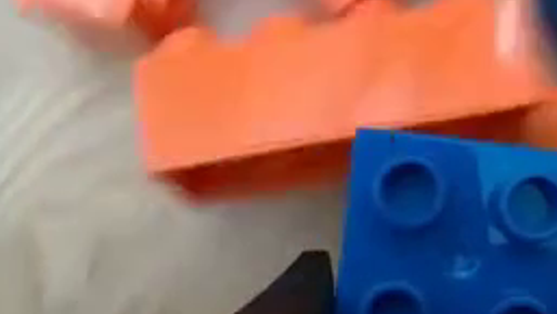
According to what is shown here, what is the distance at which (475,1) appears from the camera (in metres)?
0.11

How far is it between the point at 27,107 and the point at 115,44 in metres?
0.02

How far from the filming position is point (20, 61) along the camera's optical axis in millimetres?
149

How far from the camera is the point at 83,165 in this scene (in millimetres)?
147

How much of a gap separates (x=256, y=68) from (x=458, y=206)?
4.1 cm

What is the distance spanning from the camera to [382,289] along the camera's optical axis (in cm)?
8.8

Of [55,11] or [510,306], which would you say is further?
[55,11]

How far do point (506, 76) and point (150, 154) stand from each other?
0.06 m

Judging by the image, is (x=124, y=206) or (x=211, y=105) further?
(x=124, y=206)

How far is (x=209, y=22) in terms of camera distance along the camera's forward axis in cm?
14.8

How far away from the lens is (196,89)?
0.11 metres

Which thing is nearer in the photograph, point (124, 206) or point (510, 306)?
point (510, 306)

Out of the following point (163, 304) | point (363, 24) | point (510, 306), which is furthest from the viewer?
point (163, 304)

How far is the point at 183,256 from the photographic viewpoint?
145mm

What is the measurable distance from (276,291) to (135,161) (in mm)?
65

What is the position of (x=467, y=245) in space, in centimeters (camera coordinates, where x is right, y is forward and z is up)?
(2.4, 8.8, -1.1)

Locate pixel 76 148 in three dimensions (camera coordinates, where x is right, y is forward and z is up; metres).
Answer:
(-0.040, 0.147, 0.002)

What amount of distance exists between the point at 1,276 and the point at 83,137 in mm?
32

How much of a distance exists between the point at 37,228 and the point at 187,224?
3.0 centimetres

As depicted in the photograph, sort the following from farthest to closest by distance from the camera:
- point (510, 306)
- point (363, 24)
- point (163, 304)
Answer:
point (163, 304) > point (363, 24) > point (510, 306)

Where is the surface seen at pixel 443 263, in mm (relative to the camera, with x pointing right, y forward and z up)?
(21, 89, -14)

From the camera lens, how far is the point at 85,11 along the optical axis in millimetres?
119

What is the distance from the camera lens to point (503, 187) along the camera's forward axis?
8.6cm
